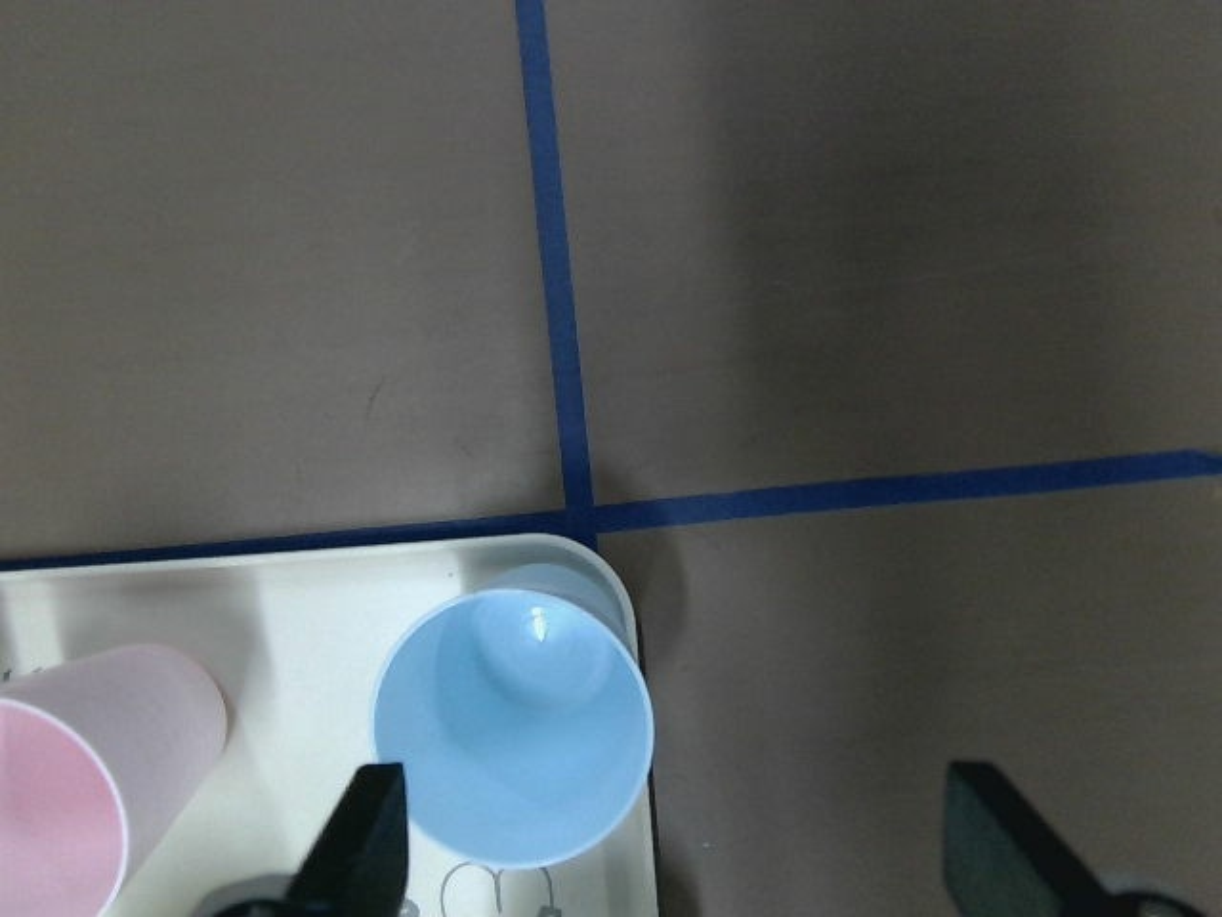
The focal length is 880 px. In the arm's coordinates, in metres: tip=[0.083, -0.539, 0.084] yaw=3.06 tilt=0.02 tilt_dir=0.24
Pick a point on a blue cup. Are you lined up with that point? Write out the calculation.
Blue cup: pixel (510, 702)
Where the gripper would land: (661, 598)
Offset right in the image ≈ -0.049 m
Offset up in the image ≈ -0.032 m
Image right, in the arm's axes = (cos(yaw), sin(yaw)) = (cos(3.06), sin(3.06)) = (-0.997, 0.082)
Image up, in the arm's axes = (-sin(yaw), cos(yaw)) = (-0.082, -0.997)
Move = offset right × image right + offset up × image up = -0.049 × (-0.997, 0.082) + (-0.032) × (-0.082, -0.997) = (0.051, 0.028) m
Goal = tip + move = (0.083, -0.539) + (0.051, 0.028) = (0.134, -0.511) m
Length of the move = √(0.051² + 0.028²) = 0.058 m
Lined up (within 0.02 m)? 0.058 ≥ 0.02, so no
